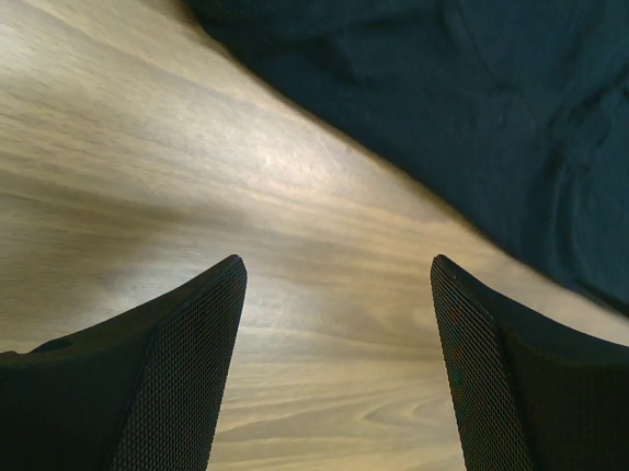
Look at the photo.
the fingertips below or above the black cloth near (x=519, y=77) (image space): Below.
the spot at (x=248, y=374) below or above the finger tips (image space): Below.
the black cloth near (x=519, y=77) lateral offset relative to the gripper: Right by 12 centimeters.
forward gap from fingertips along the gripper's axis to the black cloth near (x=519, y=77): 17 centimeters.
